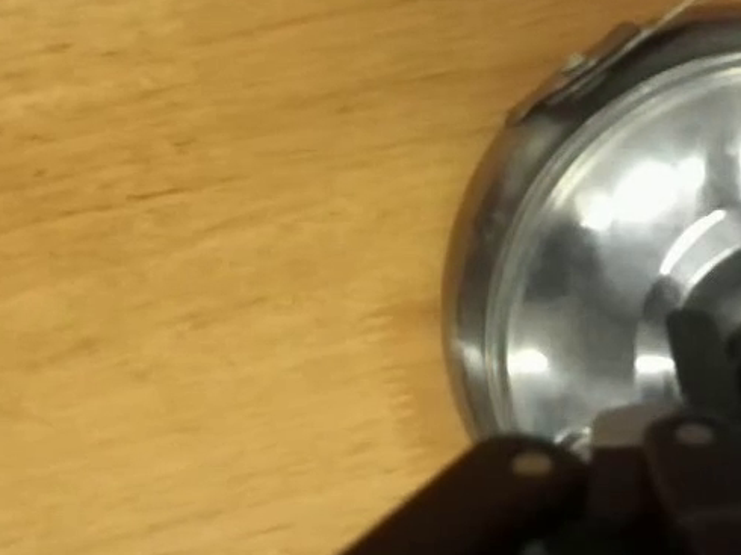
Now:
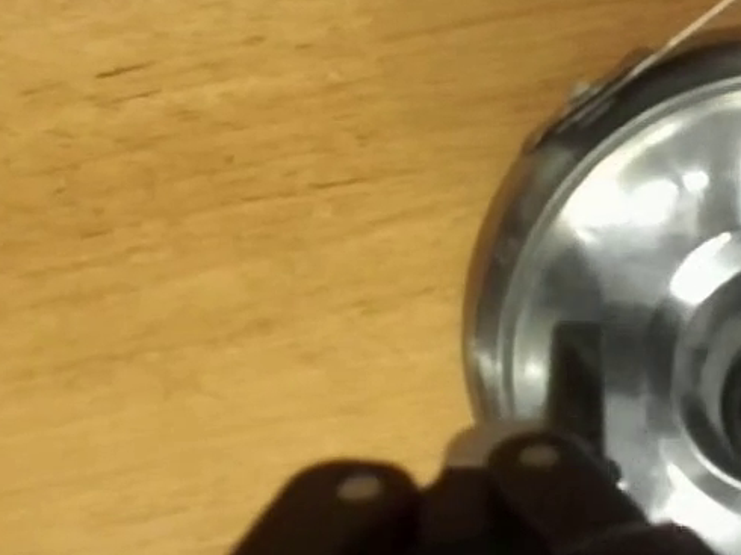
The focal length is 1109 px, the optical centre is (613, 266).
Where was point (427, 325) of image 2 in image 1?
[262, 336]
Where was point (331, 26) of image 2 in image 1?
[139, 32]
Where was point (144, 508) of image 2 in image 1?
out of view
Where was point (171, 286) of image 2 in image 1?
out of view
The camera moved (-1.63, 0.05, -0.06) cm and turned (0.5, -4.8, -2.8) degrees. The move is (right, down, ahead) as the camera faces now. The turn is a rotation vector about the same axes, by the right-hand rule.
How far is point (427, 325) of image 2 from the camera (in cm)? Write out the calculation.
In image 1: (262, 336)
Lens distortion: small
Without the rotation = (262, 336) rotated by (-0.5, 4.8, 2.8) degrees = (358, 329)
Parallax in x = 358 - 427 = -69 px
Pixels from centre = 358 - 613 = -255 px
Depth = (focal length × move right - pixels from centre × move ahead) / parallax = (1109 × (-1.63) - (-255) × (-0.06)) / (-69) = (-1807.67 - 15.3) / (-69) = -1822.97 / (-69) = 26.4 cm
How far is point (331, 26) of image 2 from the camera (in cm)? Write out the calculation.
In image 1: (139, 32)
Lens distortion: small
Without the rotation = (139, 32) rotated by (-0.5, 4.8, 2.8) degrees = (257, 29)
Parallax in x = 257 - 331 = -74 px
Pixels from centre = 257 - 613 = -356 px
Depth = (focal length × move right - pixels from centre × move ahead) / parallax = (1109 × (-1.63) - (-356) × (-0.06)) / (-74) = (-1807.67 - 21.36) / (-74) = -1829.03 / (-74) = 24.7 cm
